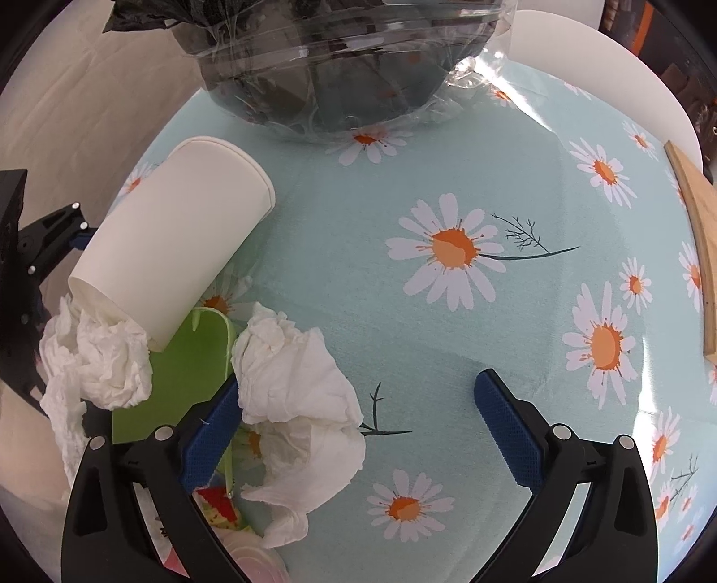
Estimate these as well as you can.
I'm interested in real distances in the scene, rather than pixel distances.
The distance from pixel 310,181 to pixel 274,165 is 0.04 meters.
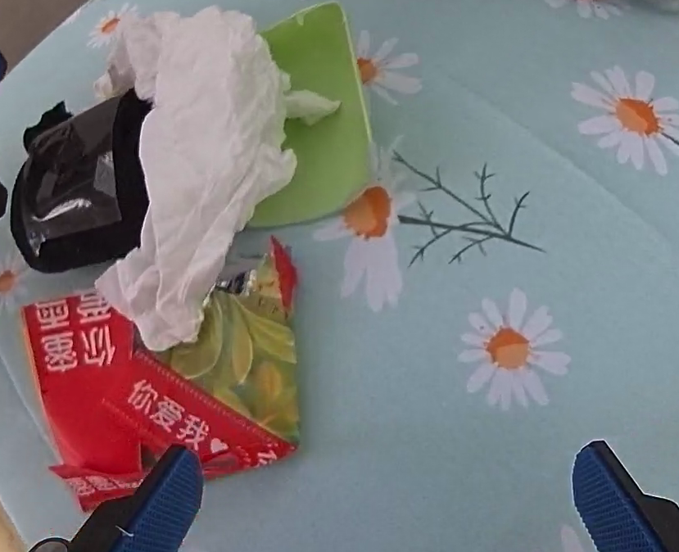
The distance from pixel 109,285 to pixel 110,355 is 0.03 meters.
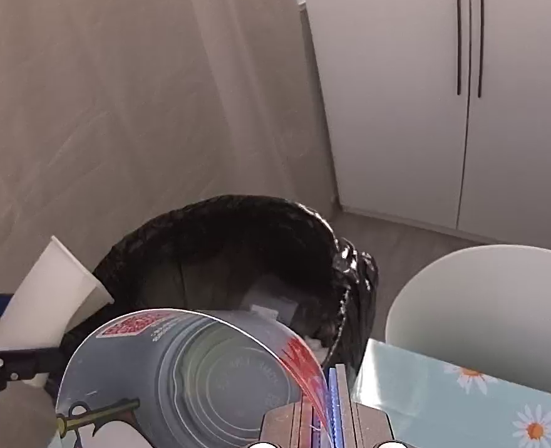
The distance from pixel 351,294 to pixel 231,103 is 0.78 meters.
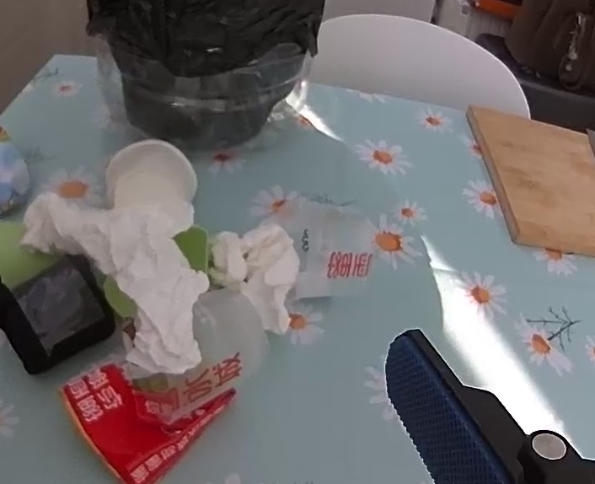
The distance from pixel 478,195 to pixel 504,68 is 0.28 meters.
